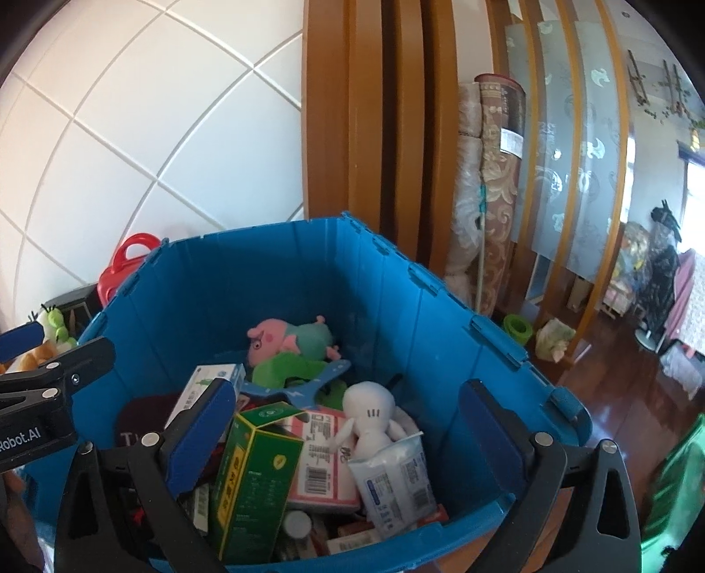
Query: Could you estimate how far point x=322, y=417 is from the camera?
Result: approximately 285 mm
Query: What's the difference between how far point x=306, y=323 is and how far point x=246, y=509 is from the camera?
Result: approximately 474 mm
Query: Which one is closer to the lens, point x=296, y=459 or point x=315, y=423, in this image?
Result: point x=296, y=459
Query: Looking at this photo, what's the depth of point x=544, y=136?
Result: approximately 746 mm
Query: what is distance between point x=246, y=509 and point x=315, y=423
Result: approximately 128 mm
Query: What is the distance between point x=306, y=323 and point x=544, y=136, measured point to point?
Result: approximately 1175 mm
